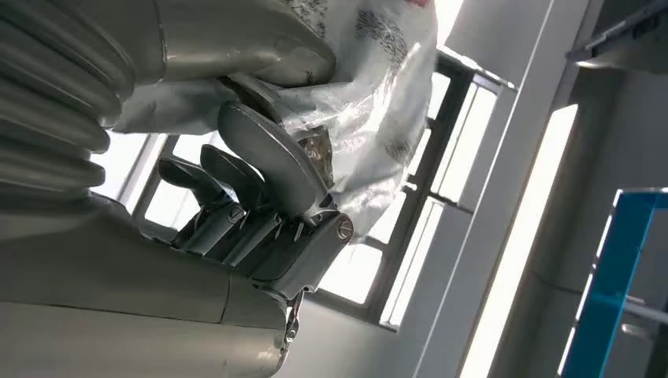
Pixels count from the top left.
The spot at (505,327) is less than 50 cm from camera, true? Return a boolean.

false

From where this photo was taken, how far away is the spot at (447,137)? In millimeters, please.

I'd estimate 1811 mm.

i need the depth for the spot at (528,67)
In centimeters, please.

Depth: 191 cm.

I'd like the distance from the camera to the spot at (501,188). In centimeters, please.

I'd estimate 187 cm.

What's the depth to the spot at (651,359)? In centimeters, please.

The spot at (651,359) sits about 108 cm away.

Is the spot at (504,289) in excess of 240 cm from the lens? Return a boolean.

false

